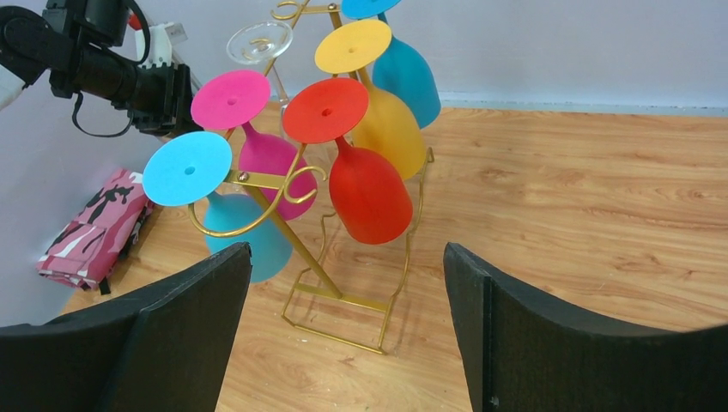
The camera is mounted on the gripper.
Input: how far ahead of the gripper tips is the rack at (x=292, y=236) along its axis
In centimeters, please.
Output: 13.8cm
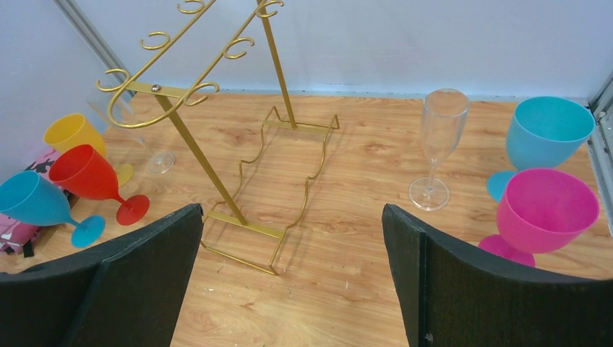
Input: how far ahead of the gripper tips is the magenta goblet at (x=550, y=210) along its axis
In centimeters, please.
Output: 12.7cm
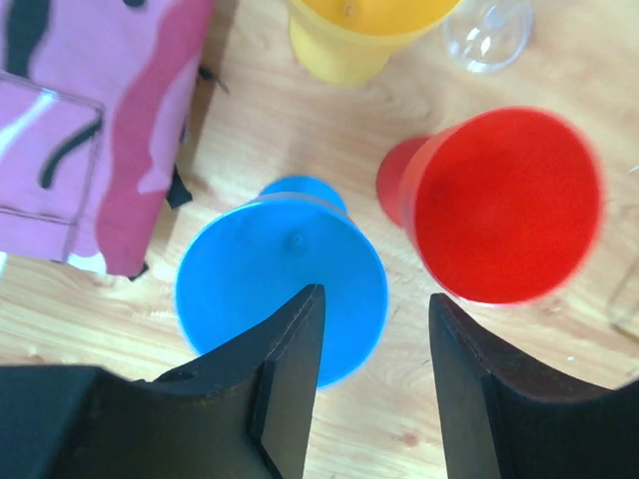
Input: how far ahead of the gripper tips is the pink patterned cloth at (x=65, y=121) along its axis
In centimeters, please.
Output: 11.9cm
